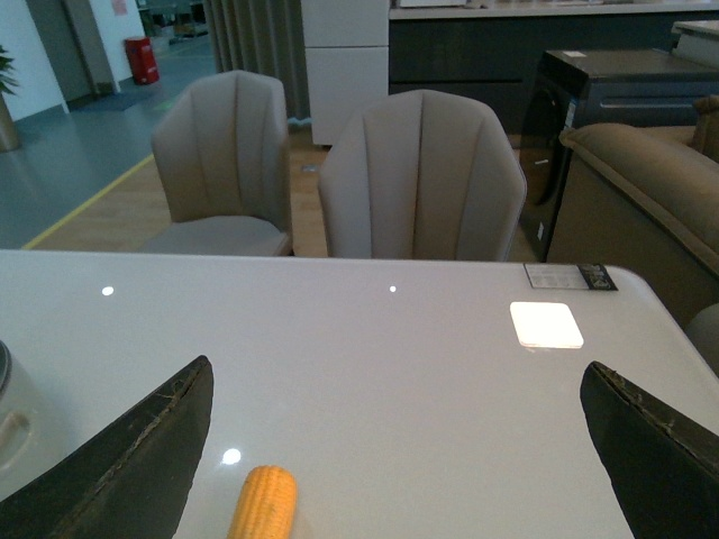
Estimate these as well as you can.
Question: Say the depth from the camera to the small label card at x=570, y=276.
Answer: roughly 78.3 centimetres

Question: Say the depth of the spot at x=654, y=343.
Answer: roughly 64.1 centimetres

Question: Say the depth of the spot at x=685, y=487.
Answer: roughly 7.2 centimetres

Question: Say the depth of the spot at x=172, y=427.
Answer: roughly 8.0 centimetres

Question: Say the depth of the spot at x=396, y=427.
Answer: roughly 51.9 centimetres

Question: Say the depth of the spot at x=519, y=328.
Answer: roughly 67.0 centimetres

